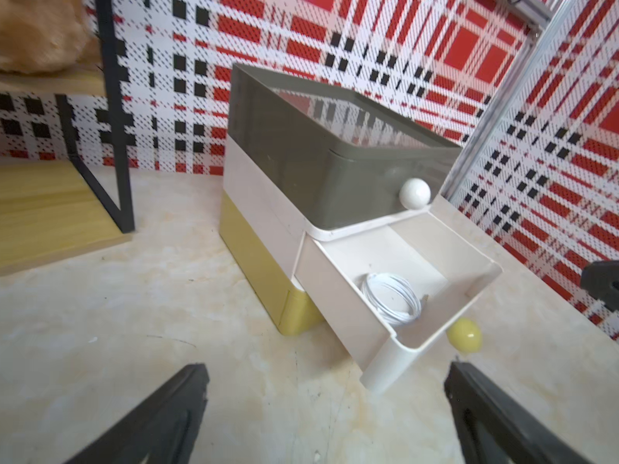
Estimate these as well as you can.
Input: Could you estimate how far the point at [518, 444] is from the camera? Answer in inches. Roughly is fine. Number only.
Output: 2
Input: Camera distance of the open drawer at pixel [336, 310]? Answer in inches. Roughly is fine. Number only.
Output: 9
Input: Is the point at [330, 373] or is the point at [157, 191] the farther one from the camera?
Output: point at [157, 191]
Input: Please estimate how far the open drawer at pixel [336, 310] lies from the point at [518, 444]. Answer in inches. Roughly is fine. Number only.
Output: 6
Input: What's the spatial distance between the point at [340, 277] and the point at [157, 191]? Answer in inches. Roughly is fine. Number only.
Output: 15
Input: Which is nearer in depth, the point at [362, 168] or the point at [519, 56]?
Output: point at [362, 168]
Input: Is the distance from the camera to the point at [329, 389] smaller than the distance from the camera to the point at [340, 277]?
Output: No.
